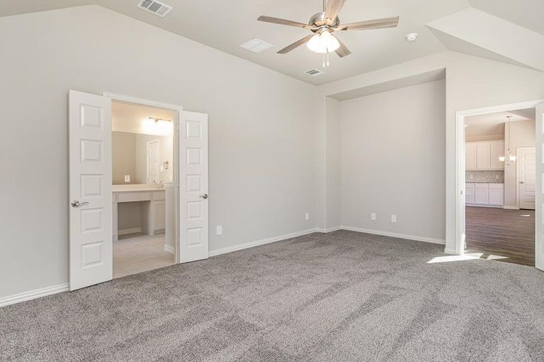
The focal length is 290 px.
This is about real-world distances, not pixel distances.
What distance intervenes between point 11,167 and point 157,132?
403 centimetres

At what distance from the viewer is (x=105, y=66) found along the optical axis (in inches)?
132

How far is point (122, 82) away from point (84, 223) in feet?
5.65

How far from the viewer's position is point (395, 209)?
5.73 metres

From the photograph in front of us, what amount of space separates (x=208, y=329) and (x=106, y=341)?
28.9 inches

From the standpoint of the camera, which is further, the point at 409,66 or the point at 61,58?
the point at 409,66

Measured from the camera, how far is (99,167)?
321 cm

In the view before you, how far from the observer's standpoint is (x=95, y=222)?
3.17 m

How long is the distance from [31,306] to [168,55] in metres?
3.24

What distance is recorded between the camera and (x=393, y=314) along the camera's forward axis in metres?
2.50

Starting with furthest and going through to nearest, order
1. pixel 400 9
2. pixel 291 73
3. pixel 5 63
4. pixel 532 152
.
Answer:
pixel 532 152
pixel 291 73
pixel 400 9
pixel 5 63

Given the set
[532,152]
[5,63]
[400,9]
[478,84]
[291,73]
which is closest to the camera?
[5,63]

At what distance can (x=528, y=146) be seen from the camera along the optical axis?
31.5 ft

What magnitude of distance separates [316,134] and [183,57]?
3.19 metres

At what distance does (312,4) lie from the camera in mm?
3184

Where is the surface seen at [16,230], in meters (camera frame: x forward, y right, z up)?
(2.78, -2.50, -0.48)

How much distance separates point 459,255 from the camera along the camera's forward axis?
4359 mm

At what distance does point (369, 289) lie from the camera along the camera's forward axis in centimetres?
305

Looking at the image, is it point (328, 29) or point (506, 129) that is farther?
point (506, 129)

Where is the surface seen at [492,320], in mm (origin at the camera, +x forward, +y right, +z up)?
(2401, 1831, -1157)

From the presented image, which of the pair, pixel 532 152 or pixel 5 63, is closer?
pixel 5 63

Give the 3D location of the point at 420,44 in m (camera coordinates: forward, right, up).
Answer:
(4.24, 2.20, 2.02)

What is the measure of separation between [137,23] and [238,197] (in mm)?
2789
